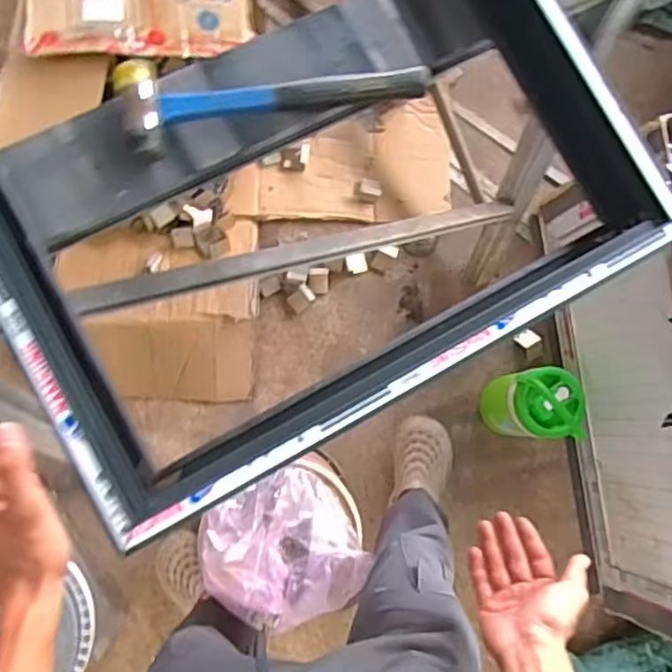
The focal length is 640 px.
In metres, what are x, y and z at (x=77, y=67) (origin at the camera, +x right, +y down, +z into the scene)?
(-0.461, -0.478, 1.148)

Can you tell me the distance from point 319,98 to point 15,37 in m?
0.81

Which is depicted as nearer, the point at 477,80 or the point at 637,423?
the point at 637,423

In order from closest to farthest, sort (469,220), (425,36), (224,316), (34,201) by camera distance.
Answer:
1. (34,201)
2. (425,36)
3. (469,220)
4. (224,316)

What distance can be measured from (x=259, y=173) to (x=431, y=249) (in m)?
0.42

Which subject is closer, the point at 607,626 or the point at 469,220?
the point at 469,220

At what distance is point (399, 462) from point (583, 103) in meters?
0.88

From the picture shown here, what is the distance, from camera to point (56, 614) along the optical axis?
0.44 metres

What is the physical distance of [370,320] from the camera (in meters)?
1.45

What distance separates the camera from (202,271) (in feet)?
2.71

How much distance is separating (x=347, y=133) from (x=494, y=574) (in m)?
1.07

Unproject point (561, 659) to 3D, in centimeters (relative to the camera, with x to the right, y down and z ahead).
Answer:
(18.9, 27.1, 54.0)

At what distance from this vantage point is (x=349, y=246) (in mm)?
974

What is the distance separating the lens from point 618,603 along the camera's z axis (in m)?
1.28

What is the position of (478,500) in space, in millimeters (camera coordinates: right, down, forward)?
(317, 365, 1432)

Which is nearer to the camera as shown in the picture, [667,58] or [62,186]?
[62,186]

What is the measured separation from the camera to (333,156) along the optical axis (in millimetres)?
1454

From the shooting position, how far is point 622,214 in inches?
25.26

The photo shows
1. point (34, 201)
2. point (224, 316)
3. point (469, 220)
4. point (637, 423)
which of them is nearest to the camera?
point (34, 201)

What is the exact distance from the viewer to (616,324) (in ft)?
4.04

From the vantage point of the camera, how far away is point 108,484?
52.2 centimetres

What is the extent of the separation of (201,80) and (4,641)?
50.1 cm

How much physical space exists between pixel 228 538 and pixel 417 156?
0.96 m
